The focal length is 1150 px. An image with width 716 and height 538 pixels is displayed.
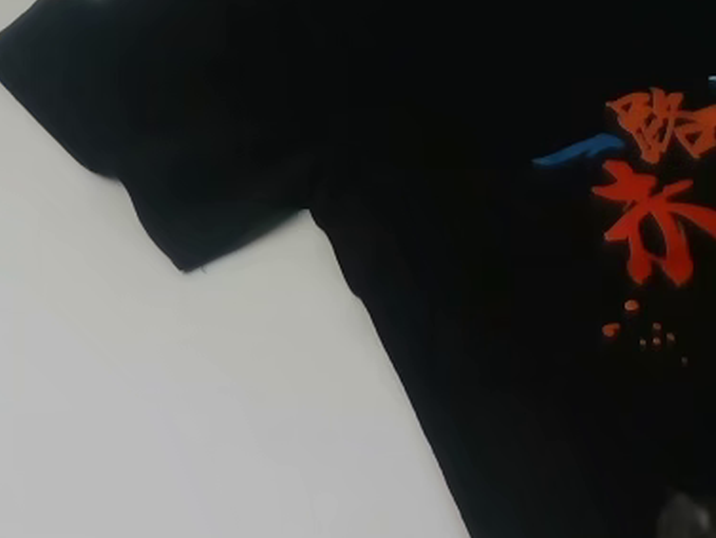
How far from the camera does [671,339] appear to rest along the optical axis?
1.436 feet

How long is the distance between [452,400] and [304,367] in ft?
0.183

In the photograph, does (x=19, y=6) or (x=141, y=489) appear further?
(x=19, y=6)

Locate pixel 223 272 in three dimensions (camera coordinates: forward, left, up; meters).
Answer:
(0.454, 0.053, -0.002)

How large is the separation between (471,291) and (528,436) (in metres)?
0.062

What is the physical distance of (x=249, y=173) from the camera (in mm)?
477

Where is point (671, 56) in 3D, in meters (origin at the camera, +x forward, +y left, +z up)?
(0.535, -0.140, 0.096)

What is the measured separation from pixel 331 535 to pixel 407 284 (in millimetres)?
104

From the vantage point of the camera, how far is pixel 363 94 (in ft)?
1.670

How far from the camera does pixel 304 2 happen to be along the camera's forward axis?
0.546 metres

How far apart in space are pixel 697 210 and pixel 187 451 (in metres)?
0.226

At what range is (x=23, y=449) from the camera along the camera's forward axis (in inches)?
15.70

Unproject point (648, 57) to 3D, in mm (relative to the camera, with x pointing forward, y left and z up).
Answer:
(534, -130, 95)

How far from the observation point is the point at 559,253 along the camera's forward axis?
1.502ft

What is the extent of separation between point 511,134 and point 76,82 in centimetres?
19.1

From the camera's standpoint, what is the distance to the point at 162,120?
0.490 meters

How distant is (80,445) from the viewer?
15.82 inches

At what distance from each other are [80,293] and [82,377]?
0.039m

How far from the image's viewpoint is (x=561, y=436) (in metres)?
0.407
